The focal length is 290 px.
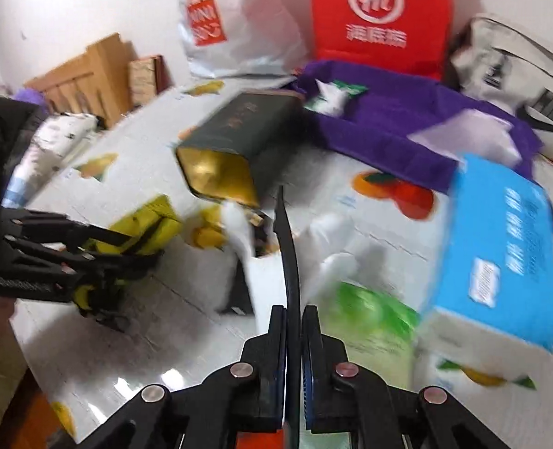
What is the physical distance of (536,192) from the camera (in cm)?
15.5

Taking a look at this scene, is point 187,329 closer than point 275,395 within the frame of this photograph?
No

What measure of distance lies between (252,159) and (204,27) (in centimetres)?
37.6

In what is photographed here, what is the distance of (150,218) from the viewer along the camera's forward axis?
0.199m

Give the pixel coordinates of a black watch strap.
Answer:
(288,241)

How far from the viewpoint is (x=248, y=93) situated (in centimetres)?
28.7

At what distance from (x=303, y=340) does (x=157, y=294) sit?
0.145m

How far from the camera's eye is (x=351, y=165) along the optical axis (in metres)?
0.282

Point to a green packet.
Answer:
[371,315]

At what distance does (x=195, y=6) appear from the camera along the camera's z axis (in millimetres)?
376

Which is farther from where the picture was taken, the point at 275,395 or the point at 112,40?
the point at 112,40

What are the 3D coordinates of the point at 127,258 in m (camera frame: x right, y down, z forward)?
(-0.105, 0.022, 0.180)

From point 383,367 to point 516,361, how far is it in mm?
85

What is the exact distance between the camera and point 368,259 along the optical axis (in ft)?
0.680

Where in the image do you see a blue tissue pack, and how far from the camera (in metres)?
(506, 250), 0.128 metres

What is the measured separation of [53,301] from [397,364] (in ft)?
0.666

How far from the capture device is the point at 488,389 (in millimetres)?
123

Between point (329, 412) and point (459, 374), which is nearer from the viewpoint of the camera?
point (329, 412)

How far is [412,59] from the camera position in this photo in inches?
14.30

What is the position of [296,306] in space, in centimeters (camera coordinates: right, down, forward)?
(0.8, 3.5, 11.7)
